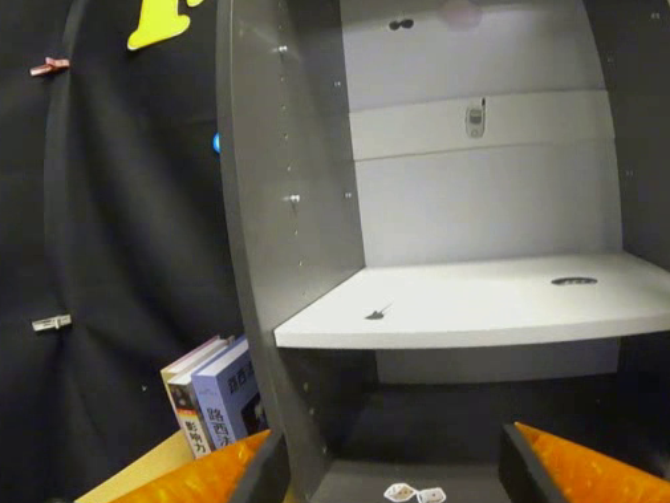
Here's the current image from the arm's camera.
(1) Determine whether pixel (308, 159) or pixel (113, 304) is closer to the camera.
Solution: Pixel (308, 159).
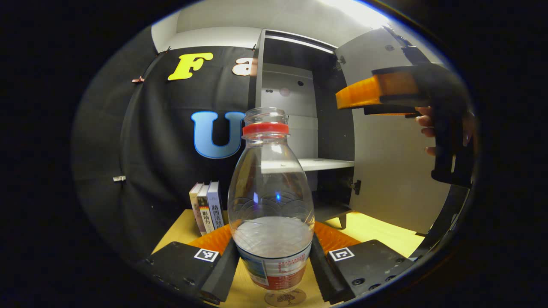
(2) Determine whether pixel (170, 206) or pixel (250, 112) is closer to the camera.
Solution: Pixel (250, 112).
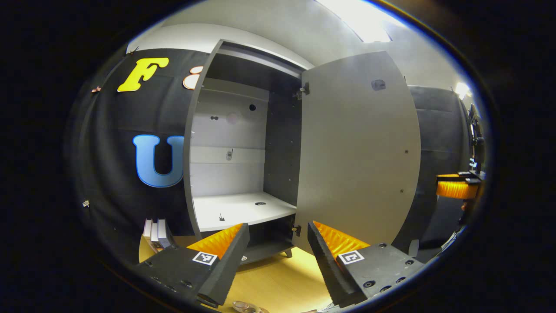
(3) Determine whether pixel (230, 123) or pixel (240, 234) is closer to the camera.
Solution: Pixel (240, 234).
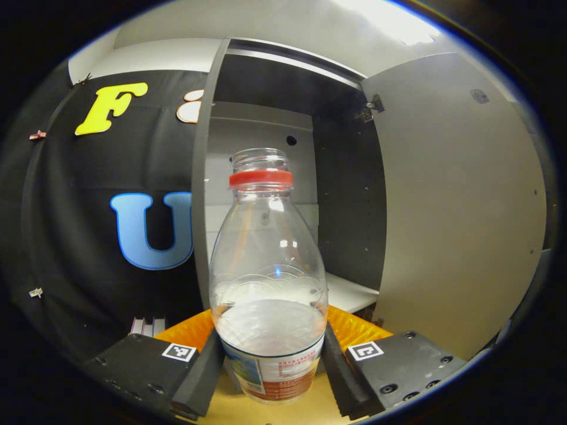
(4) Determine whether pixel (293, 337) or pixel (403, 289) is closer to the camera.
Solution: Pixel (293, 337).
